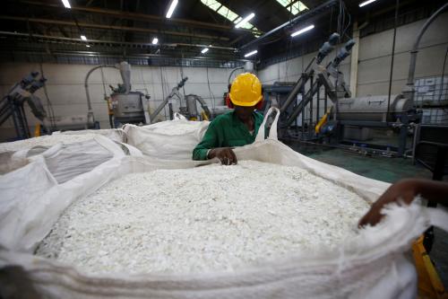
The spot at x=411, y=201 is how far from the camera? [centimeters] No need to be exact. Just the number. 74
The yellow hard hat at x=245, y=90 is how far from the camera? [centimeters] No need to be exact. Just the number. 164
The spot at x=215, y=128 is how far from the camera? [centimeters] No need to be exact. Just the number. 185
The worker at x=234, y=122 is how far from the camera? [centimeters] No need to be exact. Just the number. 184
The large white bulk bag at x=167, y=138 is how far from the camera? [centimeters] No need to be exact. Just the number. 231
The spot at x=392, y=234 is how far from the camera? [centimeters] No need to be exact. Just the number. 70
